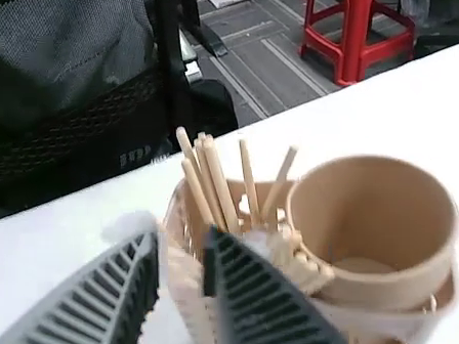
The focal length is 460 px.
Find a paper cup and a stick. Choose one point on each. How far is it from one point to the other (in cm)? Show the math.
Paper cup: at (372, 216), depth ~ 25.6 cm
Stick: at (274, 191), depth ~ 27.5 cm
Difference in the image plane ~ 5.2 cm
Depth difference = 27.5 - 25.6 = 1.9 cm
Distance = sqrt(difference in the image plane**2 + depth difference**2) = sqrt(5.2**2 + 1.9**2) = 5.5 cm
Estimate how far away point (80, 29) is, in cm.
65.4
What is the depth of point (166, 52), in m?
0.742
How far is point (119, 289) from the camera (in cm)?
10.2
